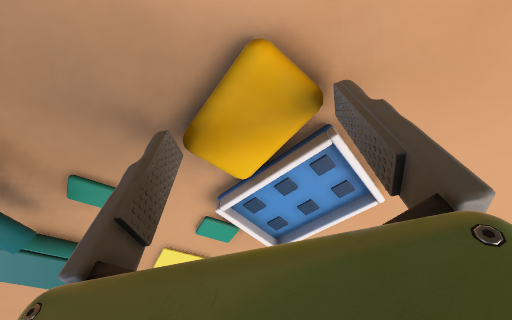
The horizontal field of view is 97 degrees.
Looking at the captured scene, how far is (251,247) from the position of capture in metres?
0.268

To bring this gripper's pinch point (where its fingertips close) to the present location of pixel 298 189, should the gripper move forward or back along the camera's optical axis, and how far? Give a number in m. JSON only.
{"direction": "forward", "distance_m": 0.056}

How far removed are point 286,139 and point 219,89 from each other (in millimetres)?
54

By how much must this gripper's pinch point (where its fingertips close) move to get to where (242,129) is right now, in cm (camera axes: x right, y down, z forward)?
(-0.6, 0.4, 0.1)

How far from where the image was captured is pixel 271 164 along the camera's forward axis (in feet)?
0.603

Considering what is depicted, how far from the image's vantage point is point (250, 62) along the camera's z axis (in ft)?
0.399

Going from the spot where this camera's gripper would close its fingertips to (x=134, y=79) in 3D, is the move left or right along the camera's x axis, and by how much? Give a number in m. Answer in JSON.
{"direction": "left", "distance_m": 0.075}

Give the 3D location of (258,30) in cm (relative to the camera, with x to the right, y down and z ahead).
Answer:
(0.1, -7.5, 13.1)

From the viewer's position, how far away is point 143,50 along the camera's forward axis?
0.444 ft

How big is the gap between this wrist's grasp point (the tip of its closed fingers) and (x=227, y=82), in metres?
0.029

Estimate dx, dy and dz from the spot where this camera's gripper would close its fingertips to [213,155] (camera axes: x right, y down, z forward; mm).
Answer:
(-27, 21, 13)

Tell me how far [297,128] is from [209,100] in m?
0.059

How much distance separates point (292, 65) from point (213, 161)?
0.268ft

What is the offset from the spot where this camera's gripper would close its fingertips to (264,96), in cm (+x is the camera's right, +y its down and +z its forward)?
(0.8, -1.4, -1.2)

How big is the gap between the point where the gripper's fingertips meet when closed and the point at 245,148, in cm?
1.9

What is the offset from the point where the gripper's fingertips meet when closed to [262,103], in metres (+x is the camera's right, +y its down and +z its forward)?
(0.007, -0.010, -0.009)

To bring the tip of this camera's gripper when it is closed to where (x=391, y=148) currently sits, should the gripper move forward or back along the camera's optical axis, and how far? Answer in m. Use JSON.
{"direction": "back", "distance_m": 0.066}

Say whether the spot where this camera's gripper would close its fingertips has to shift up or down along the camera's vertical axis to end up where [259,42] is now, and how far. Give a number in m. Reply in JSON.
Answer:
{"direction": "up", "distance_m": 0.039}

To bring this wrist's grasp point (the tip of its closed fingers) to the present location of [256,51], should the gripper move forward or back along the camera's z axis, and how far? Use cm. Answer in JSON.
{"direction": "back", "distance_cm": 2.5}

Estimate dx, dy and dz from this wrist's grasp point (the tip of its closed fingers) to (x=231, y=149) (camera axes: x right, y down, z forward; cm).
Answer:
(-1.4, 1.6, 1.0)
